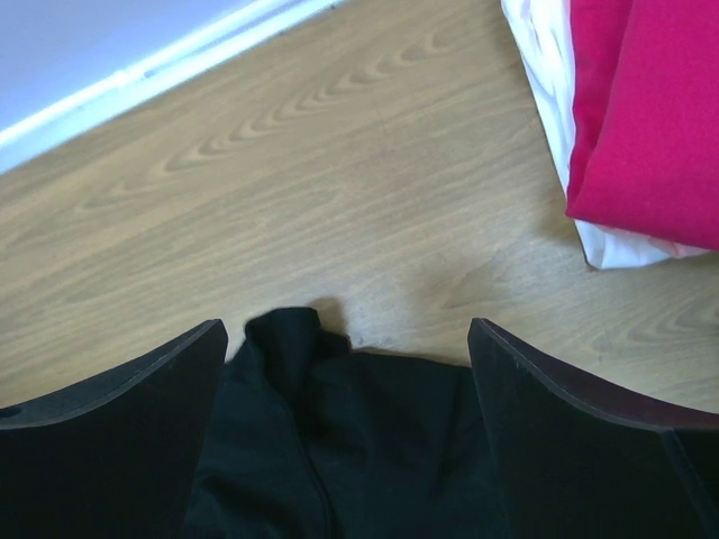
Question: Estimate depth: the point at (63, 303). Tell me briefly.
Answer: 39.8 centimetres or so.

Question: Estimate depth: the shirt at (348, 449). Tell me briefly.
Answer: 26.8 centimetres or so.

Question: Estimate depth: the point at (652, 120). Tell me briefly.
Answer: 20.0 centimetres or so.

Question: Estimate depth: the point at (162, 130). Tell me briefly.
Answer: 37.5 centimetres or so.

Question: Estimate depth: the point at (252, 439). Tell me briefly.
Answer: 28.3 centimetres or so.

Question: Estimate depth: the point at (226, 156). Tell me briefly.
Answer: 35.9 centimetres or so.

